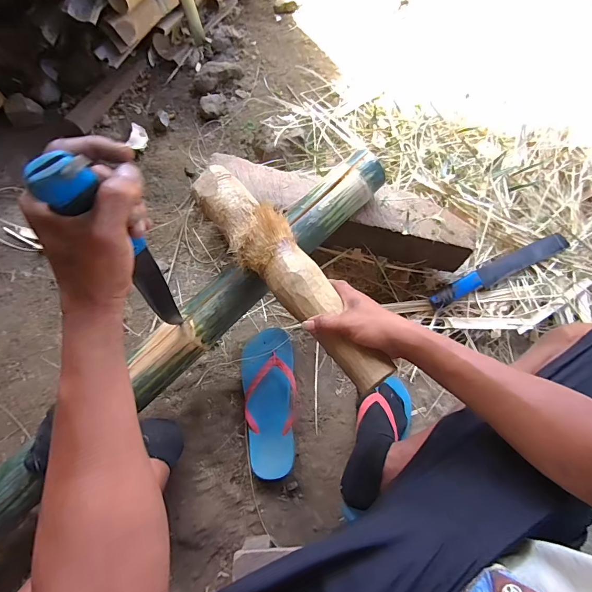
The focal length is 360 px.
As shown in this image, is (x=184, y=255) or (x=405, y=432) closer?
(x=405, y=432)

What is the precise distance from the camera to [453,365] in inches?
15.32

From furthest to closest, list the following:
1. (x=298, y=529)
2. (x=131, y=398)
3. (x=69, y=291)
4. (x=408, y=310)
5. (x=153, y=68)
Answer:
(x=153, y=68) > (x=408, y=310) > (x=298, y=529) > (x=131, y=398) > (x=69, y=291)

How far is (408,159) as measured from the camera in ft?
2.926

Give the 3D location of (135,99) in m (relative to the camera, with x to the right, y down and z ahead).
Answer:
(-0.449, -0.551, 0.991)

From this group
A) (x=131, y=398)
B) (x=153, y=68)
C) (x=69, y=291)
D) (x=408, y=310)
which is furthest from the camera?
(x=153, y=68)

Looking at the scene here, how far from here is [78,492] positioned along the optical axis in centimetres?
24.4

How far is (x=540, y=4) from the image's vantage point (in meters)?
1.393

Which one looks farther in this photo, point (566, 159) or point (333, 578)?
point (566, 159)

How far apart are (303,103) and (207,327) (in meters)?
0.738

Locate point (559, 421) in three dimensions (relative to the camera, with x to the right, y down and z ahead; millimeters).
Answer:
(245, 117, 337)

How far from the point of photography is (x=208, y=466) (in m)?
0.673

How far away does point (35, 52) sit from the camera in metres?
0.925

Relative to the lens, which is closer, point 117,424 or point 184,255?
point 117,424

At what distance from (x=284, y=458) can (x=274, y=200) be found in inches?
19.90

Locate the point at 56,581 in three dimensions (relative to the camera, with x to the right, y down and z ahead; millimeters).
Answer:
(-149, 178, 230)

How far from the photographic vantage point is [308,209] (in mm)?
637

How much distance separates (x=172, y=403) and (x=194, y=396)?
0.043 metres

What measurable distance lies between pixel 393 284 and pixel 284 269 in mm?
379

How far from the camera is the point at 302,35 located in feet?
3.693

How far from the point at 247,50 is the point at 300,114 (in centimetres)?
29.8

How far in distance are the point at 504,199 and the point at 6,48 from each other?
1.357m

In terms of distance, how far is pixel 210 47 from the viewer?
1.058 m
